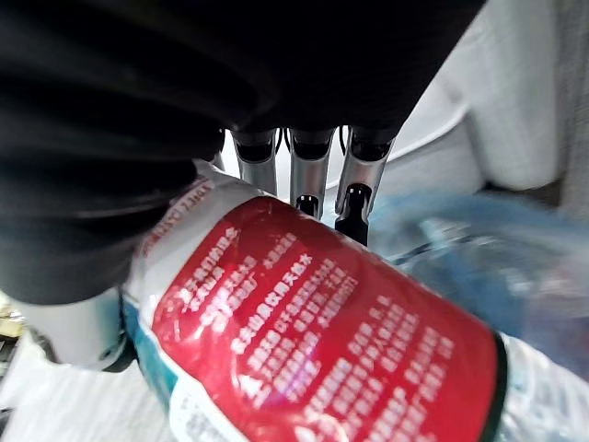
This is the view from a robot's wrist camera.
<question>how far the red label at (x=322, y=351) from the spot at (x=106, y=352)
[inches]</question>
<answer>2.6 inches</answer>
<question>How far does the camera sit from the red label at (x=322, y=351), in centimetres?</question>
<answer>6.5 centimetres</answer>
